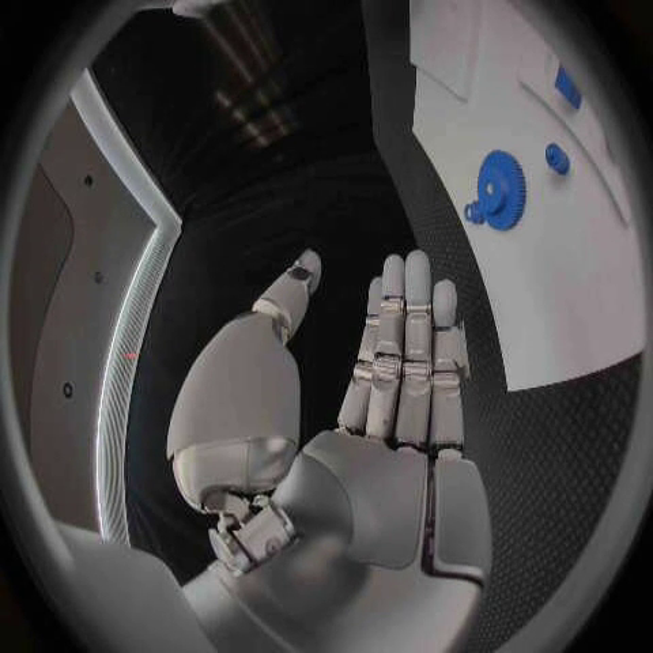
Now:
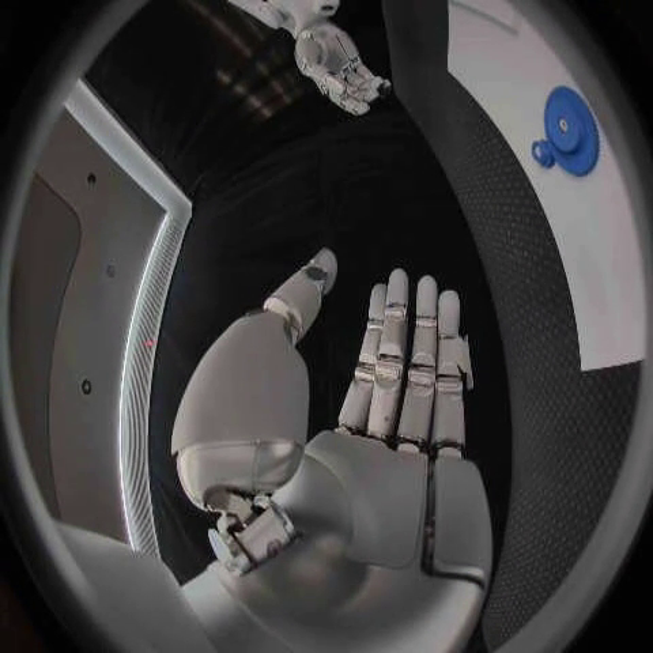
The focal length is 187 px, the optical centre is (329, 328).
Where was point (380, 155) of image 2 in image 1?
[360, 193]
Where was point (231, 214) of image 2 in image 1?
[219, 236]
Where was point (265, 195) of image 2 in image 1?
[253, 222]
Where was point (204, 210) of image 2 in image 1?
[193, 229]
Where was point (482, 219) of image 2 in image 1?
[433, 258]
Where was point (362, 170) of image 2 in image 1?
[343, 206]
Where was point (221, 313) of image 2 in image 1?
[204, 332]
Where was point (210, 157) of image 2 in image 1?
[203, 178]
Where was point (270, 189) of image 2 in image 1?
[257, 217]
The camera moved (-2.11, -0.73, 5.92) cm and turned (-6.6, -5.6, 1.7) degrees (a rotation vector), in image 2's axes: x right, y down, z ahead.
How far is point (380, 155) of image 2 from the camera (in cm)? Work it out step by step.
Match in image 1: (360, 193)
Lens distortion: too large to triangulate
Depth by eye ≈ 78.7 cm
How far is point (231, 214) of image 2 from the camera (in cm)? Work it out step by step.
Match in image 1: (219, 236)
Lens distortion: too large to triangulate
Depth by eye ≈ 111.2 cm
